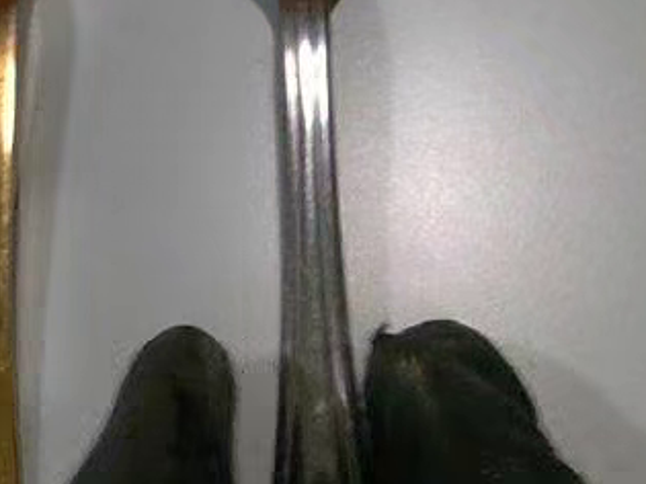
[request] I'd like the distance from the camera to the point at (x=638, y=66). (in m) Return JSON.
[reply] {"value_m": 0.12}
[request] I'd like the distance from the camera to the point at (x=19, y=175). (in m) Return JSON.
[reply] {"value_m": 0.12}
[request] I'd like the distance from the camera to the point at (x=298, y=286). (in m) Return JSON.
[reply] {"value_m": 0.10}
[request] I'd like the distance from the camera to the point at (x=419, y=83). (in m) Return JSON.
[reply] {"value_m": 0.12}
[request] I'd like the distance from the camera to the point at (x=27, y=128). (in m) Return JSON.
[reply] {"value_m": 0.12}
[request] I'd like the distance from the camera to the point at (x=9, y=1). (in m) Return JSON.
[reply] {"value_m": 0.13}
